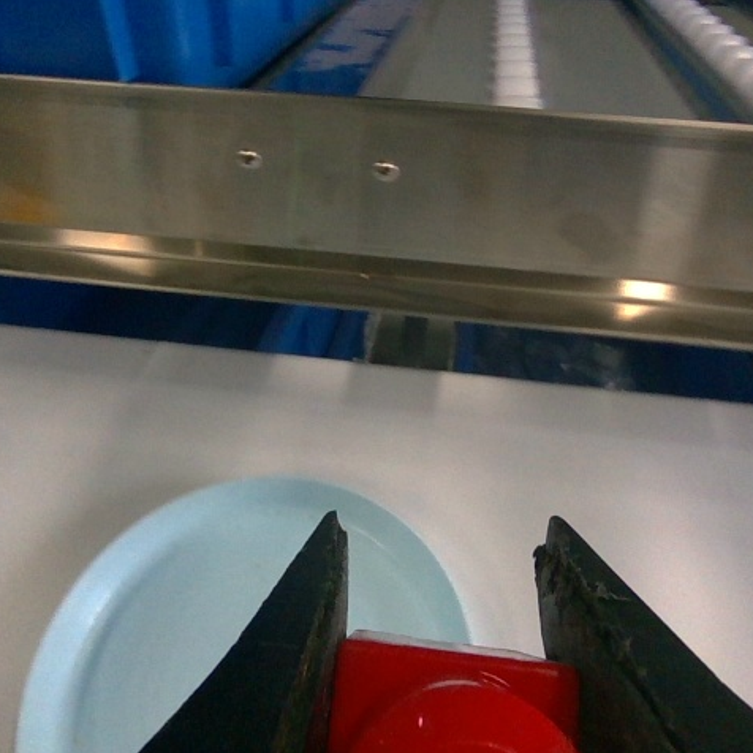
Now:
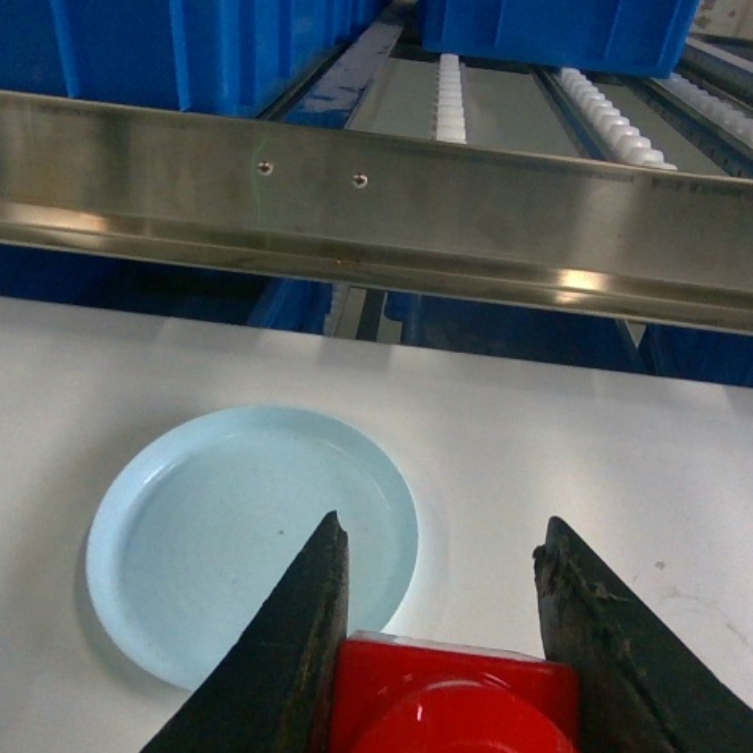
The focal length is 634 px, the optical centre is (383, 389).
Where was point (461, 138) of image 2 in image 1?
[529, 93]
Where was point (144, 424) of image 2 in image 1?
[120, 497]
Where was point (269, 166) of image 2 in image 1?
[256, 156]
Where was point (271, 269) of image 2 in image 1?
[272, 293]
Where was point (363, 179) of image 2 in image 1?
[387, 168]
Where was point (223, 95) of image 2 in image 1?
[182, 54]
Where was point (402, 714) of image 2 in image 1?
on the gripper
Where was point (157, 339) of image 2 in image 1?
[143, 373]
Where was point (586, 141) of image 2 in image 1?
[693, 85]
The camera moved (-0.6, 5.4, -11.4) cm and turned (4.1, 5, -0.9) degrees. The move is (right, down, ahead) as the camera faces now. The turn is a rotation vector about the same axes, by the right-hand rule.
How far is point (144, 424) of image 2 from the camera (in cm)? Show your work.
Match in image 1: (120, 497)
Lens distortion: small
Without the rotation = (120, 497) rotated by (-4.1, -5, 0.9) degrees = (46, 545)
Parallax in y = 545 - 424 = 121 px
Pixels from centre = 545 - 389 = 156 px
Depth = (focal length * move down - pixels from centre * move ahead) / parallax = (634 * 5.4 - 156 * (-11.4)) / 121 = (3423.6 - (-1778.4)) / 121 = 5202 / 121 = 43.0 cm
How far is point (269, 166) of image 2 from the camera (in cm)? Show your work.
Match in image 1: (256, 156)
Lens distortion: small
Without the rotation = (256, 156) rotated by (-4.1, -5, 0.9) degrees = (204, 200)
Parallax in x = 204 - 269 = -65 px
Pixels from centre = 204 - 383 = -179 px
Depth = (focal length * move right - pixels from centre * move ahead) / parallax = (634 * (-0.6) - (-179) * (-11.4)) / (-65) = (-380.4 - 2040.6) / (-65) = -2421 / (-65) = 37.2 cm
